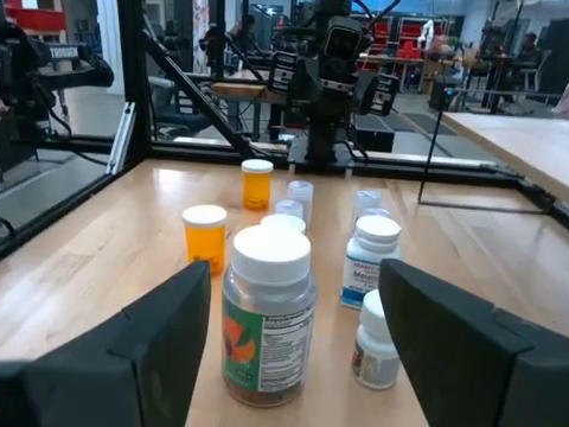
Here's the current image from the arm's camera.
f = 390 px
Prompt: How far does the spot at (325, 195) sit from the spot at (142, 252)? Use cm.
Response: That's roughly 32.2 centimeters.

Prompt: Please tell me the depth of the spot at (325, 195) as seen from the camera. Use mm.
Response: 647 millimeters or so.

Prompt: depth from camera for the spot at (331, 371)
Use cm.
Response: 29.9 centimeters.

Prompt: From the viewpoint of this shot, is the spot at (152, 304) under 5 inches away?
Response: yep

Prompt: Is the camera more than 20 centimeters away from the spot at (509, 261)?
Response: yep

